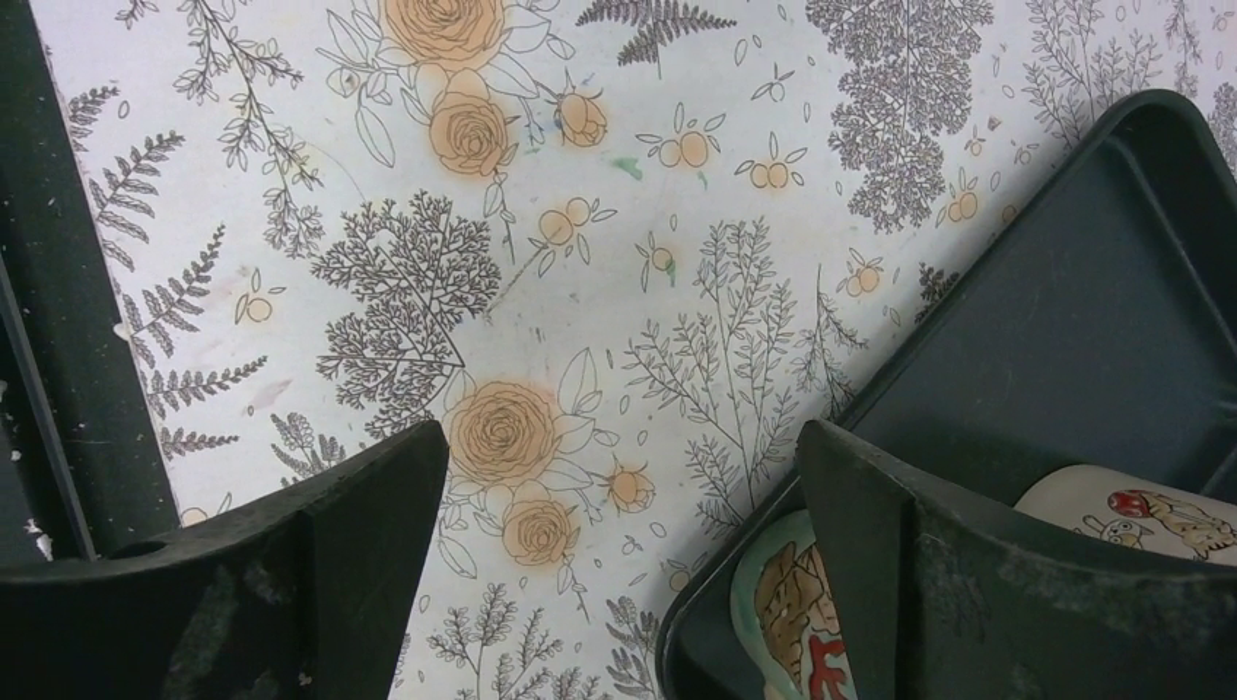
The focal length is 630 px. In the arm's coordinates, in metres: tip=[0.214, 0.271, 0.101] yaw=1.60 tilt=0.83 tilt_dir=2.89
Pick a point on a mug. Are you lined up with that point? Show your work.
Mug: at (1119, 509)
Where the gripper would land if it went straight down: (552, 386)
Offset right in the picture ≈ 0.243 m
Offset up in the picture ≈ -0.060 m
Picture right, in the arm's axes = (cos(yaw), sin(yaw)) = (cos(1.60), sin(1.60)) = (-0.029, 1.000)
Picture up, in the arm's axes = (-sin(yaw), cos(yaw)) = (-1.000, -0.029)
Move = offset right × picture right + offset up × picture up = 0.243 × (-0.029, 1.000) + (-0.060) × (-1.000, -0.029) = (0.053, 0.245) m
Target = tip + move = (0.214, 0.271) + (0.053, 0.245) = (0.267, 0.516) m
Length of the move = √(0.053² + 0.245²) = 0.251 m
Lined up (within 0.02 m)? 0.251 ≥ 0.02, so no
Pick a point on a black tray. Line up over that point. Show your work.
Black tray: at (1062, 368)
Where the gripper would land if it went straight down: (552, 386)
Offset right in the picture ≈ 0.253 m
Offset up in the picture ≈ -0.001 m
Picture right, in the arm's axes = (cos(yaw), sin(yaw)) = (cos(1.60), sin(1.60)) = (-0.029, 1.000)
Picture up, in the arm's axes = (-sin(yaw), cos(yaw)) = (-1.000, -0.029)
Move = offset right × picture right + offset up × picture up = 0.253 × (-0.029, 1.000) + (-0.001) × (-1.000, -0.029) = (-0.006, 0.253) m
Target = tip + move = (0.214, 0.271) + (-0.006, 0.253) = (0.208, 0.524) m
Length of the move = √((-0.006)² + 0.253²) = 0.253 m
Already lined up (within 0.02 m)? 0.253 ≥ 0.02, so no
